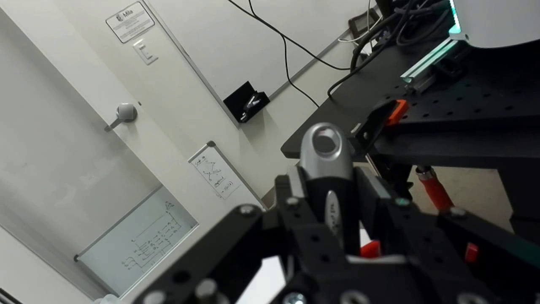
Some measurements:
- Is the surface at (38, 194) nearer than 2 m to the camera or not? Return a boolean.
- True
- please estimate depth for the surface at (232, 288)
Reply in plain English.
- The surface at (232, 288) sits about 0.10 m away.
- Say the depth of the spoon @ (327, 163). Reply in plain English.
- About 0.16 m from the camera.
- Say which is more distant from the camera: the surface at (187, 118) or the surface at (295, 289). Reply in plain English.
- The farther one is the surface at (187, 118).
